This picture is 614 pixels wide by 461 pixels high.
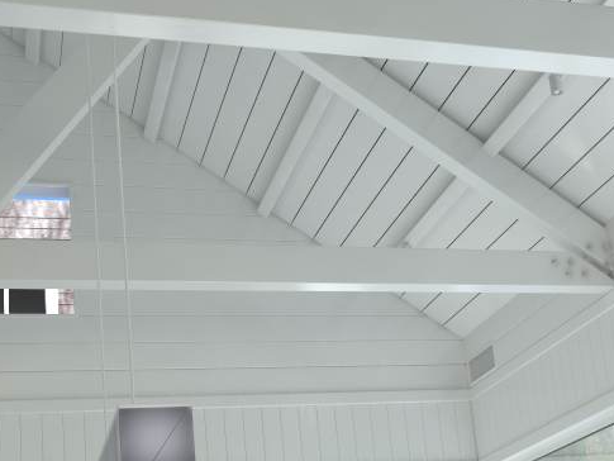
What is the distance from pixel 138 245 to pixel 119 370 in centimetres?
230

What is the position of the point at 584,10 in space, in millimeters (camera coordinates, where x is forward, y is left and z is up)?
(4037, -984, 773)

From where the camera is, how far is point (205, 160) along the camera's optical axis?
851cm

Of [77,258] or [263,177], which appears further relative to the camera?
[263,177]

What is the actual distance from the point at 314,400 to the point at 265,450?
0.52 meters

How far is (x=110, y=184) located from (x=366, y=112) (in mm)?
2551

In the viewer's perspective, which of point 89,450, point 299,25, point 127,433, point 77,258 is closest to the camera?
point 127,433

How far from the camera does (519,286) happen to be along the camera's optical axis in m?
6.26

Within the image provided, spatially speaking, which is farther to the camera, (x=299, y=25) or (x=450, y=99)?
(x=450, y=99)

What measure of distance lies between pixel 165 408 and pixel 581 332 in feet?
13.8

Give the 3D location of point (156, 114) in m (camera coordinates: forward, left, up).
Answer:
(8.20, 1.04, 0.79)

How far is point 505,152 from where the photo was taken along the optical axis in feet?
21.5

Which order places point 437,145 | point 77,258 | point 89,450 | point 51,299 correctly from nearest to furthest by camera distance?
1. point 77,258
2. point 437,145
3. point 89,450
4. point 51,299

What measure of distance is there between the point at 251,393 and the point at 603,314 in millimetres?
2703

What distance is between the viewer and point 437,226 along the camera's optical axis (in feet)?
24.7

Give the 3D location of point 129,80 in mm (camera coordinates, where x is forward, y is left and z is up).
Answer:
(8191, 1219, 1019)

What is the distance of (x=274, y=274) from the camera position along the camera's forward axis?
5888mm

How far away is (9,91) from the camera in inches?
333

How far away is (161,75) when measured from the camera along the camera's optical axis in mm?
7757

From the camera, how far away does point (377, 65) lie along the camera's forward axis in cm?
657

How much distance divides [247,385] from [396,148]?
210cm

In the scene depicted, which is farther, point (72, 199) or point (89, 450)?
point (72, 199)

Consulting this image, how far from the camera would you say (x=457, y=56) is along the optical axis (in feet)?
12.8
